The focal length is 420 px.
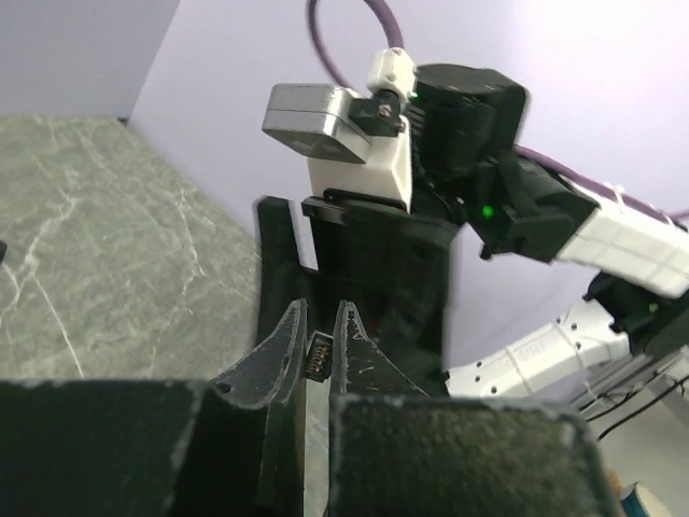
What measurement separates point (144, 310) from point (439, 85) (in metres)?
0.442

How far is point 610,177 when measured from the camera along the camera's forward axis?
25.23 inches

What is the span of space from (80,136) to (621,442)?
1118mm

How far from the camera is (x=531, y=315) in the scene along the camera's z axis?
744 millimetres

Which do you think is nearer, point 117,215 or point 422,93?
point 422,93

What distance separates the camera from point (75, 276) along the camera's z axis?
490 mm

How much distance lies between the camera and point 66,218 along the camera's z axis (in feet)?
1.798

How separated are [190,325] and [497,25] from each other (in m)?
0.616

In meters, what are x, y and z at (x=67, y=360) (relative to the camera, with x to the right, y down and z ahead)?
(-0.272, 0.097, 0.411)

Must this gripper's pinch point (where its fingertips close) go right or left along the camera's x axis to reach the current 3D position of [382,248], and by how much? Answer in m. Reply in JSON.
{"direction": "right", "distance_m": 0.026}

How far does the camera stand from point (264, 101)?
76.6 cm

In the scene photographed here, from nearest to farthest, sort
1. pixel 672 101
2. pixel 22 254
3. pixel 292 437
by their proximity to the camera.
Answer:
1. pixel 292 437
2. pixel 22 254
3. pixel 672 101

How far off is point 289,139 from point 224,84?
2.183 ft

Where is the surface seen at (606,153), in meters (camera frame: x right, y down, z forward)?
(0.400, -0.164, 0.633)

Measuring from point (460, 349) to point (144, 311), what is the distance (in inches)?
22.03

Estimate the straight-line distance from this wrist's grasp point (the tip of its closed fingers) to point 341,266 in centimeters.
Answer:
9.2

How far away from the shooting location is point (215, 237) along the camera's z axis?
2.386 feet

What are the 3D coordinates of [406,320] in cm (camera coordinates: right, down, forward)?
(3.1, 2.9, 20.9)

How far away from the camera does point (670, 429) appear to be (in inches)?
29.71

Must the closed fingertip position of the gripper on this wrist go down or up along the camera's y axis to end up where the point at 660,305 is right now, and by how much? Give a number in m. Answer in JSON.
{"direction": "down", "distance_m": 0.026}

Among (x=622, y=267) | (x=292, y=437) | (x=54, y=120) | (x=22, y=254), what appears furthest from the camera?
(x=54, y=120)

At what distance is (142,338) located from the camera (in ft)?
1.584

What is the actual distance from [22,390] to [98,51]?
2.768ft

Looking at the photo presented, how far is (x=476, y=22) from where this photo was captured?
24.82 inches

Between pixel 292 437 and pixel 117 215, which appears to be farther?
pixel 117 215

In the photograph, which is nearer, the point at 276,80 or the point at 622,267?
the point at 622,267

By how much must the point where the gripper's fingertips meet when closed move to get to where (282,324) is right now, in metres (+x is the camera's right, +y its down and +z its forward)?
(-0.011, 0.000, -0.035)
